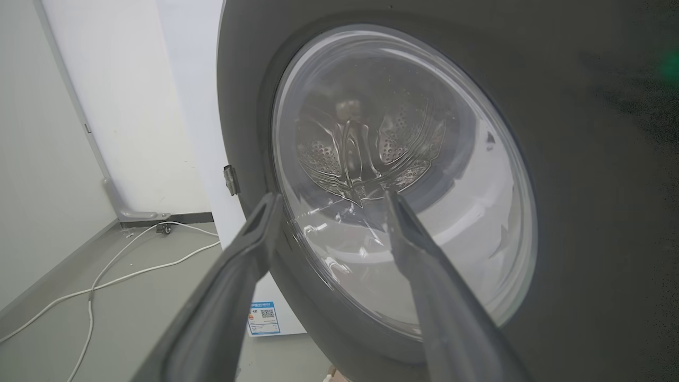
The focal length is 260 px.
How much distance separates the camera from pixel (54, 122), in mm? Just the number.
835
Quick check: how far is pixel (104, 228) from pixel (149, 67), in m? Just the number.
0.686
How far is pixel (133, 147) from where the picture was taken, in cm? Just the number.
100.9
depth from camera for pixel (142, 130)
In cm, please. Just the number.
97.8
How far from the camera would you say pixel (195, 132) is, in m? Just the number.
0.405
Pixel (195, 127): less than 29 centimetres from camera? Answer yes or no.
No.
